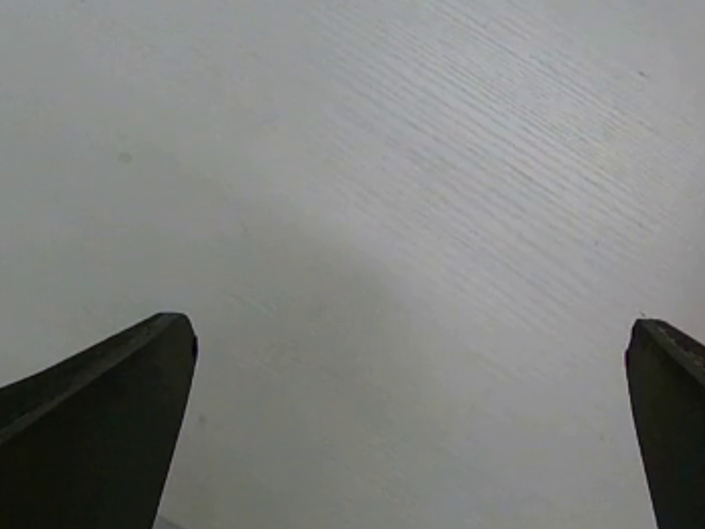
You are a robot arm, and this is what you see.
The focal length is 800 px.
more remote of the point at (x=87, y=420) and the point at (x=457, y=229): The point at (x=457, y=229).
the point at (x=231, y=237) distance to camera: 36.4 cm.
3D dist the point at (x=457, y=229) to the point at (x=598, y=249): 6.9 cm.
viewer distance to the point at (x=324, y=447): 36.7 cm.
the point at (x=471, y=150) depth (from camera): 36.6 cm.
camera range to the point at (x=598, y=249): 36.8 cm.
